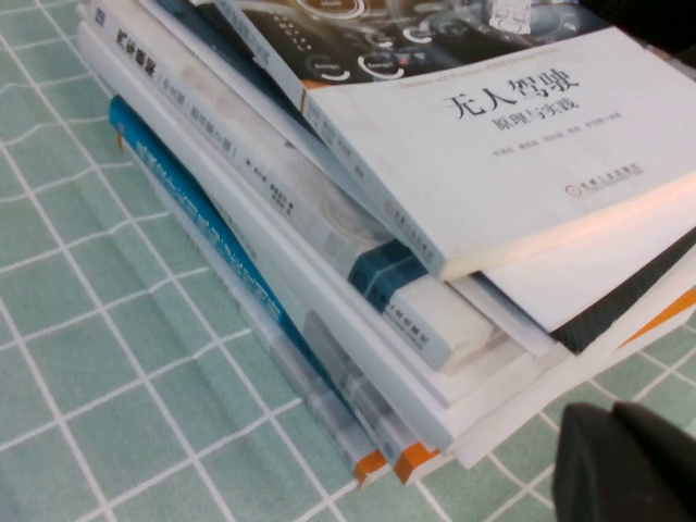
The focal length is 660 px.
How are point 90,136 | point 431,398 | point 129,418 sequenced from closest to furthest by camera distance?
point 431,398 < point 129,418 < point 90,136

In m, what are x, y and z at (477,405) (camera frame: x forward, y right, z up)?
(0.211, 0.044, -0.044)

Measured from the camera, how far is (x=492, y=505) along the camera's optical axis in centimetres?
27.8

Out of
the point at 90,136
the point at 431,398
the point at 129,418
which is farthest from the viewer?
the point at 90,136

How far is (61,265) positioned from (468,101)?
0.680ft

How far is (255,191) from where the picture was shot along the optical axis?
0.848ft

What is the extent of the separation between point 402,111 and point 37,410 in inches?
7.57

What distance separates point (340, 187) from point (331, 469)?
0.118 m

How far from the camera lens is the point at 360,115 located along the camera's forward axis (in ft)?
0.811

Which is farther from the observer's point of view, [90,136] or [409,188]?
[90,136]

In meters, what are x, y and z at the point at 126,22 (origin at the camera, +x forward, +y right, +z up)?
(0.309, -0.099, 0.115)

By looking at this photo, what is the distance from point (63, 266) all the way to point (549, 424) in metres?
0.245

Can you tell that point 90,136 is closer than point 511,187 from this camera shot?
No

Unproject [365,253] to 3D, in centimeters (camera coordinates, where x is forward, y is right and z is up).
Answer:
(22.4, 0.9, 0.5)

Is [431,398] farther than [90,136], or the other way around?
[90,136]

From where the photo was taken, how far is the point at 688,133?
0.279 meters

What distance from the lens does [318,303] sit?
232mm

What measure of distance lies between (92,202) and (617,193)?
0.258m

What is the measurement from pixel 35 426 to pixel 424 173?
186 mm

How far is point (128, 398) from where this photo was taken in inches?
11.12

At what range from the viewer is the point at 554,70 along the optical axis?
293 millimetres

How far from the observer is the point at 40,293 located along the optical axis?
1.024 ft

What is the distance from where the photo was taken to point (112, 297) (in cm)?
31.5
